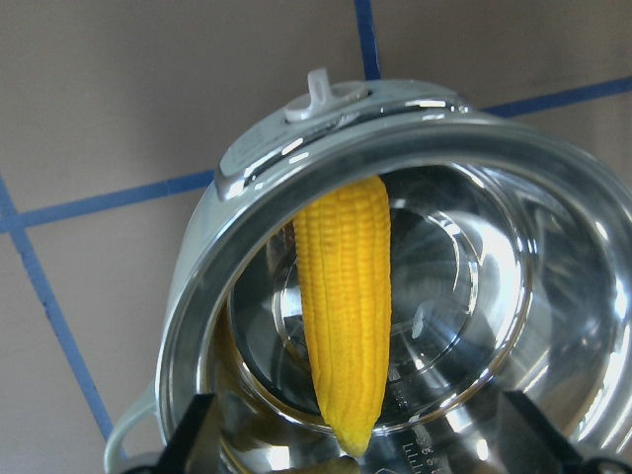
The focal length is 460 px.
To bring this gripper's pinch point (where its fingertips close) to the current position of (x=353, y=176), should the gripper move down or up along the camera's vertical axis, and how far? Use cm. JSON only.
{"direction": "up", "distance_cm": 8.1}

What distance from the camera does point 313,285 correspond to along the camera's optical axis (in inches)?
8.92

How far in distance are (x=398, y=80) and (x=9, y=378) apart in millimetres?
326

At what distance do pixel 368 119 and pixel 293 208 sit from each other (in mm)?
44

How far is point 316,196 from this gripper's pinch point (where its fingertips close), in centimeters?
7.6

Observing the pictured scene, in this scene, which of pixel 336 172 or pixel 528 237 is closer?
pixel 336 172

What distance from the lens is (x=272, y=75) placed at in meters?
0.273

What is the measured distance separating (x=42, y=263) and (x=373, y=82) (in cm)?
23.6

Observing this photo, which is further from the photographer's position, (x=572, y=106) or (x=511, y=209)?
(x=572, y=106)

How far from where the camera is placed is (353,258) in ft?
0.701

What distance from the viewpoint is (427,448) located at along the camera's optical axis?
0.293 metres

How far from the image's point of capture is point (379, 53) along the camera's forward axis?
27.7 cm

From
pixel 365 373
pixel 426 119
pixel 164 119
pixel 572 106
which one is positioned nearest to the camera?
pixel 426 119

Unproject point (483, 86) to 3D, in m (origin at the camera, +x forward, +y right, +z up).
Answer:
(0.293, 0.105, 0.096)

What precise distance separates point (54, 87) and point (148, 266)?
0.118 metres

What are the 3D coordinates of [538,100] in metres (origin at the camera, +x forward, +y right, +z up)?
(0.302, 0.144, 0.090)

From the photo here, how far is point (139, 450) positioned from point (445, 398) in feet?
0.760

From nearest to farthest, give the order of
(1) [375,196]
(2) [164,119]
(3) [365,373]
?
(1) [375,196] → (3) [365,373] → (2) [164,119]

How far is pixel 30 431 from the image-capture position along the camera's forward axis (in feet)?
1.076

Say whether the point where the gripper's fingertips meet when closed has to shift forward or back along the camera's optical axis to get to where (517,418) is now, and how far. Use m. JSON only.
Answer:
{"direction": "back", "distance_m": 0.031}

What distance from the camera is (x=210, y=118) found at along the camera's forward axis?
0.276 metres

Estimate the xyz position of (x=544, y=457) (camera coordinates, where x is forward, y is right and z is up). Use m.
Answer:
(0.114, 0.056, -0.056)

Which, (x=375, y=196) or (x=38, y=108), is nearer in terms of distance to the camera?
(x=375, y=196)

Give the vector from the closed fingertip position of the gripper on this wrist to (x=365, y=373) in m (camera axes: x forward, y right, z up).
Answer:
(0.081, 0.012, -0.014)

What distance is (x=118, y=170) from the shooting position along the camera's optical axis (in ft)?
0.912

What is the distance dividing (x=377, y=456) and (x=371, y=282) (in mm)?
137

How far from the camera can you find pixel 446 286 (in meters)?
0.299
